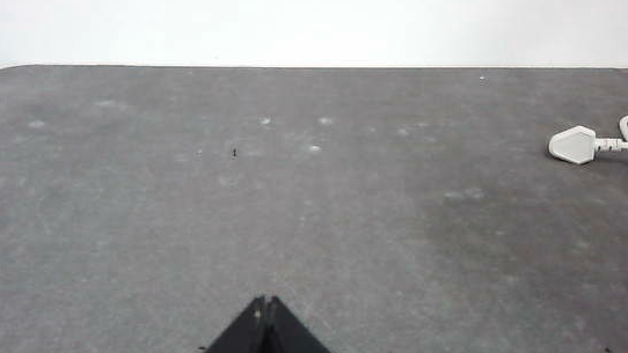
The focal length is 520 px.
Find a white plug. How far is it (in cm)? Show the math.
Pixel: (572, 144)
Edge pixels: (586, 127), (592, 160)
Size in the image = sqrt((592 - 586)^2 + (160 - 127)^2) = 34 px
True size ≈ 3.0 cm
Distance = focal length * true size / size in the image = 520 * 3.0 / 34 = 45.9 cm
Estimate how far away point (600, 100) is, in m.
0.613
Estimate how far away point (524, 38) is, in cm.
70.8
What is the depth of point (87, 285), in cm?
32.1
